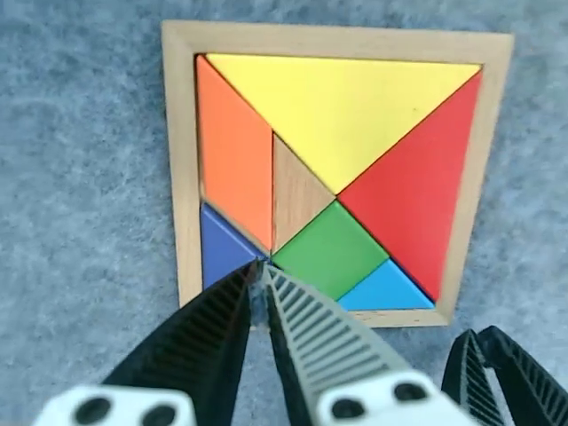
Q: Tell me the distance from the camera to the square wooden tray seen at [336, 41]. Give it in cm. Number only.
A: 14.1
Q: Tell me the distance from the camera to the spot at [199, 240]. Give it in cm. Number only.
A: 16.6
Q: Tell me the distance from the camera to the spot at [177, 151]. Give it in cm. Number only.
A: 15.4
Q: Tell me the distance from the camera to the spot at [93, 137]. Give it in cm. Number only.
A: 15.3
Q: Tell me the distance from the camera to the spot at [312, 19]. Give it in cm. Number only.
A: 14.6
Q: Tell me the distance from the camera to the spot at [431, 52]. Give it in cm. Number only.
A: 14.5
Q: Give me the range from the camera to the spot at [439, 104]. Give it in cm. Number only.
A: 15.1
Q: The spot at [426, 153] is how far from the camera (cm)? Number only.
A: 15.7
